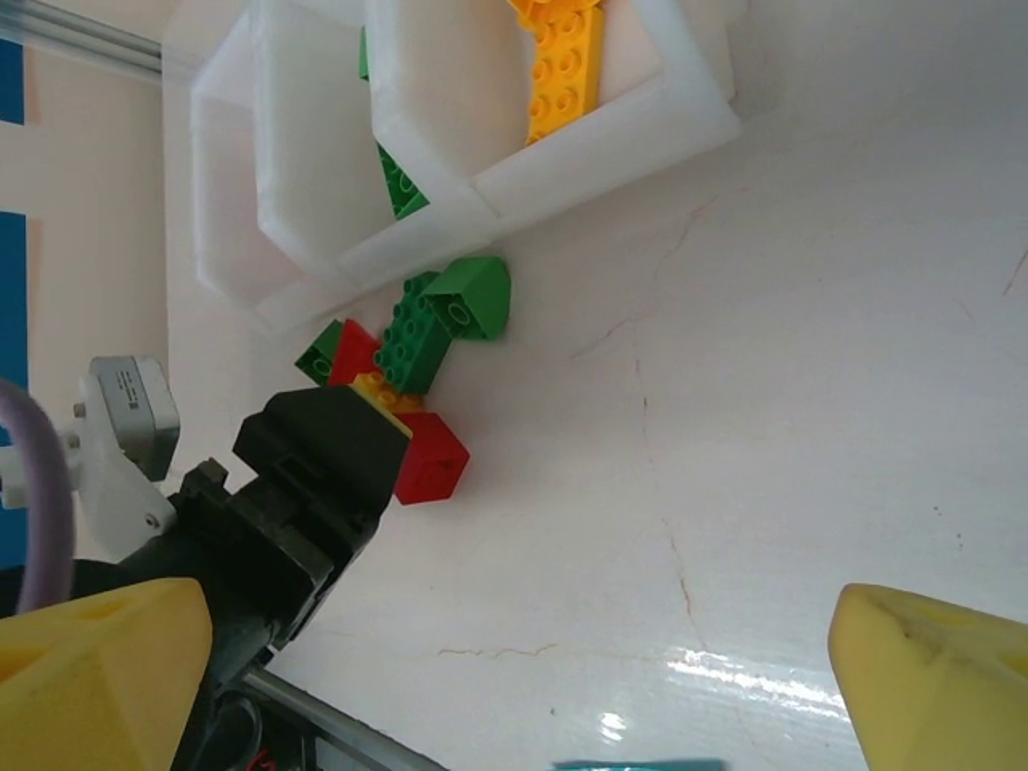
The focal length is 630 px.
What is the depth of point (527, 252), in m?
0.306
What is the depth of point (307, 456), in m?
0.228
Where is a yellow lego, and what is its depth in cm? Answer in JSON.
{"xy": [569, 44], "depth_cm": 26.8}
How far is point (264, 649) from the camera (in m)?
0.231
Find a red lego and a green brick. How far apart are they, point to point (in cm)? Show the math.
Red lego: at (437, 458), depth ≈ 32.5 cm
Green brick: at (469, 297), depth ≈ 29.7 cm
Offset across the image ≈ 8.1 cm
Depth offset = 32.5 - 29.7 = 2.8 cm
Total distance = √(offset across the image² + depth offset²) = √(8.1² + 2.8²) = 8.6 cm
